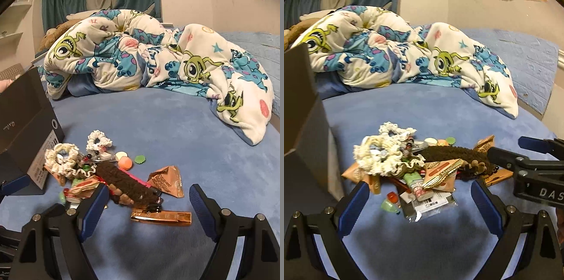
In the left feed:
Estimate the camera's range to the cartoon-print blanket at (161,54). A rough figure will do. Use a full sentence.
Along the camera's viewing axis, the cartoon-print blanket at (161,54) is 544 millimeters out.
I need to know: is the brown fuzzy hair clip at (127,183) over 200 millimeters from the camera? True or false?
false
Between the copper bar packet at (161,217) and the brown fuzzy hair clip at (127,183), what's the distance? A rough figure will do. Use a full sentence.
The real-world distance between the copper bar packet at (161,217) and the brown fuzzy hair clip at (127,183) is approximately 64 millimeters.
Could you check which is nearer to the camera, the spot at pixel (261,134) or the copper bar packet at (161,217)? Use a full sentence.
Between the spot at pixel (261,134) and the copper bar packet at (161,217), the one closer to the camera is the copper bar packet at (161,217).
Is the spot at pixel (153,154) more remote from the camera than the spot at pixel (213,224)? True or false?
true
